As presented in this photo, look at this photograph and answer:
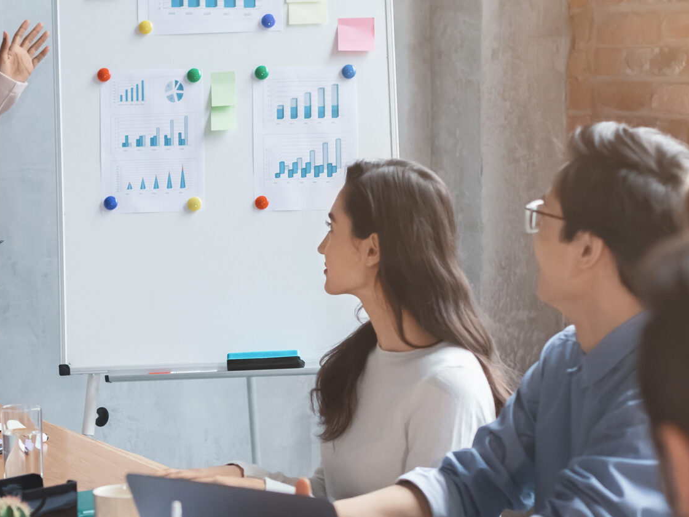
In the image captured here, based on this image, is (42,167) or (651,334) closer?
(651,334)

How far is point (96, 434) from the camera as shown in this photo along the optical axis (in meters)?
3.79

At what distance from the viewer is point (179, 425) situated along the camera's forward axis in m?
3.90

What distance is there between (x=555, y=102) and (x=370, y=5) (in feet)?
2.53

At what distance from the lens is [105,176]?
3.17 m

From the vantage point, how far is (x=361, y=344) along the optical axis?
92.3 inches

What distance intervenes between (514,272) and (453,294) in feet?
5.50

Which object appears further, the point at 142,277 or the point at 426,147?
the point at 426,147

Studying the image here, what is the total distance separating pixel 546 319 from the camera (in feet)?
12.8

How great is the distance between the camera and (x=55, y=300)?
371 cm

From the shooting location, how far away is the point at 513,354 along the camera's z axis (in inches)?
155

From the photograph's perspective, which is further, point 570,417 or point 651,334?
point 570,417

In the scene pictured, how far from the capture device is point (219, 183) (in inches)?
127

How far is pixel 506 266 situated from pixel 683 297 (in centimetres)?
311

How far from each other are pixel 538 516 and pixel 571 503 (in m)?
0.06

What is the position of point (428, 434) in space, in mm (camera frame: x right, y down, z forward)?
(131, 276, 2164)

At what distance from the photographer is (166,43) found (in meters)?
3.20

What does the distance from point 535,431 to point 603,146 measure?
443 mm

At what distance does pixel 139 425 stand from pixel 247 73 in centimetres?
116

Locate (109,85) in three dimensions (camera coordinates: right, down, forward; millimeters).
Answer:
(-548, -405, 3187)

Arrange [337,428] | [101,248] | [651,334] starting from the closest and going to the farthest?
[651,334] → [337,428] → [101,248]

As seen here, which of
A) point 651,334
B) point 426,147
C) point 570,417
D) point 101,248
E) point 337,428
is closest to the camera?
point 651,334

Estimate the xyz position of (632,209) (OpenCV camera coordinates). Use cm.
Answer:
(36, -6, 179)
